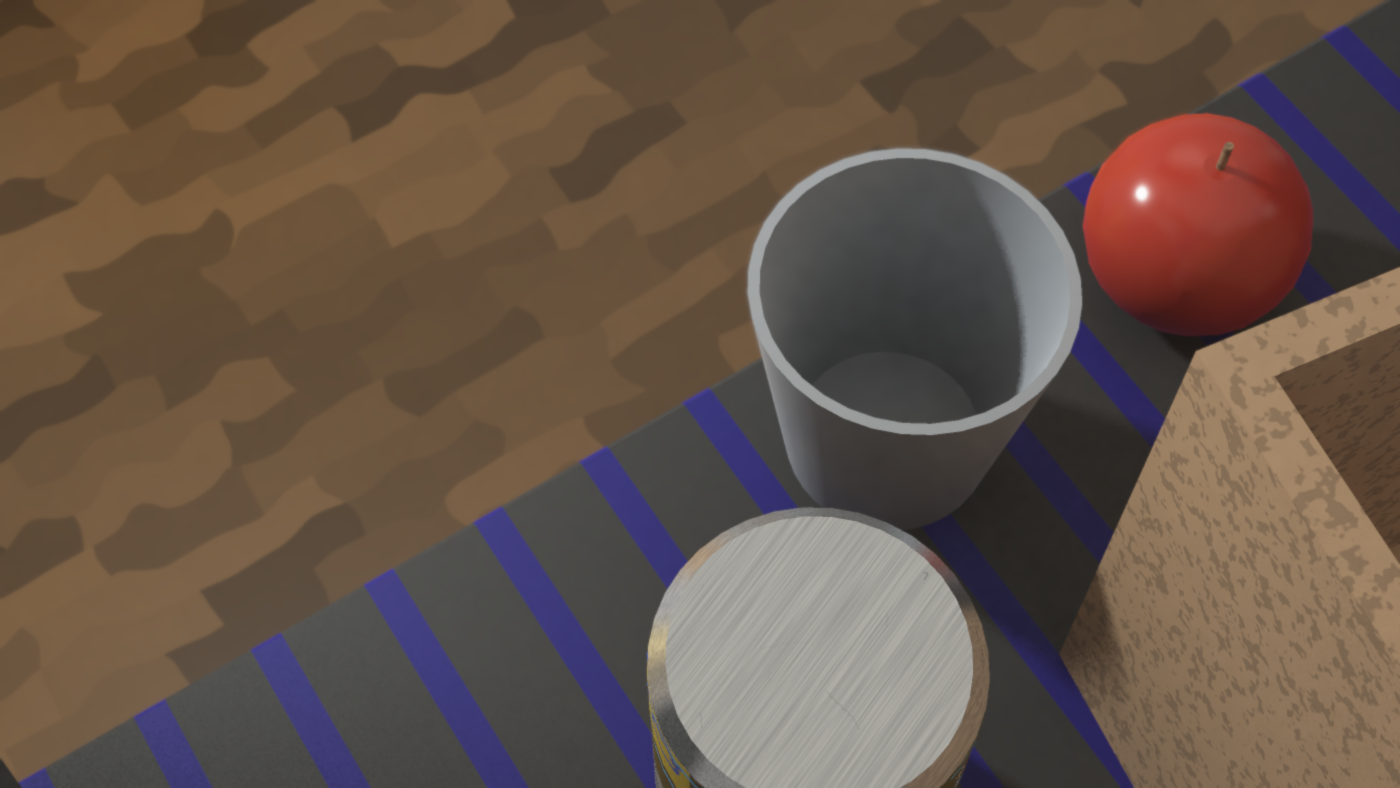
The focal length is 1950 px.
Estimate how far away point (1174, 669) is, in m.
0.46
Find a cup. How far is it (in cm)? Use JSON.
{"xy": [908, 326], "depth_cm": 56.4}
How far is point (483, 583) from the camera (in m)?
0.55
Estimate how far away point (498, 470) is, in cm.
153.8
